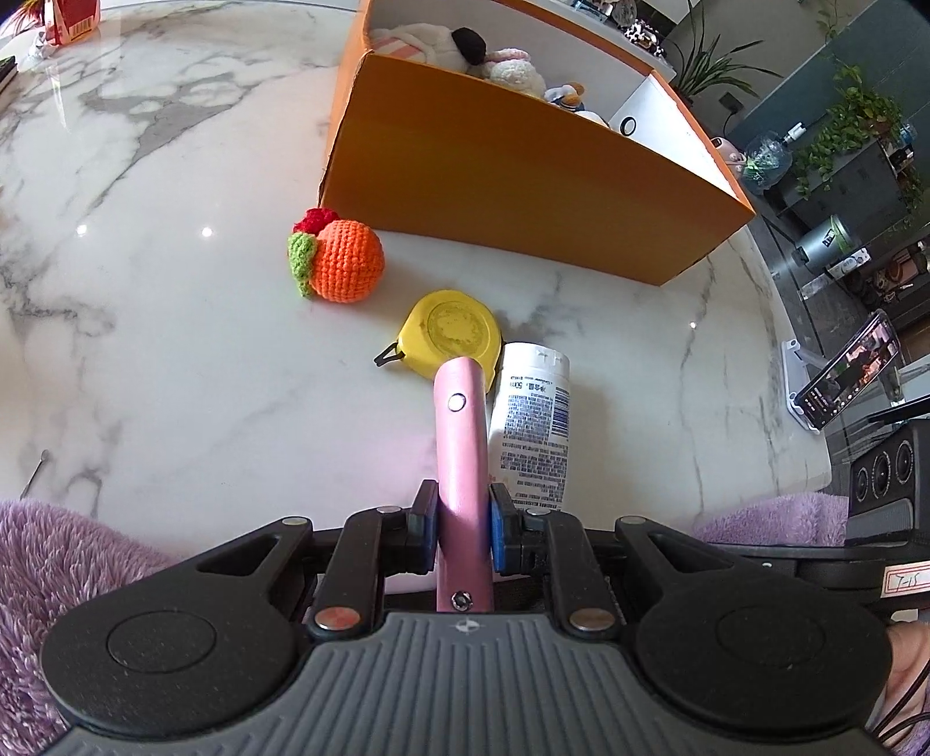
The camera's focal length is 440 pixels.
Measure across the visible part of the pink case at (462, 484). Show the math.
True size ≈ 1.5 cm
Edges: (439, 484), (488, 484)
Size in the image = 488 − 439 = 49 px
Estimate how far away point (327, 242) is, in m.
0.184
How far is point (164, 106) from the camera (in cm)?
20.9
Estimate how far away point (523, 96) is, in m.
0.161
